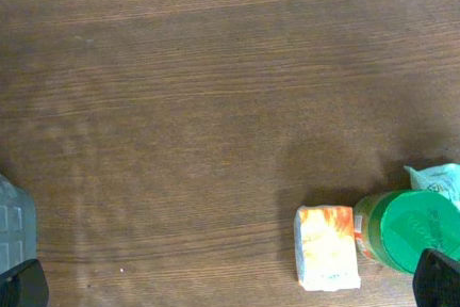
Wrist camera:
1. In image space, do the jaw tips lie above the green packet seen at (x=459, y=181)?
No.
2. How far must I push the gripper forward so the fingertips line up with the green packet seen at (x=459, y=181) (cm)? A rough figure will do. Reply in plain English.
It's 21 centimeters.
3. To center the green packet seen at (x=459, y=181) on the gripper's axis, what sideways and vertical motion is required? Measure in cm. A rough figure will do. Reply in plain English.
To line the gripper up with the green packet seen at (x=459, y=181) in its own frame, it should move 22 centimeters right and 9 centimeters down.
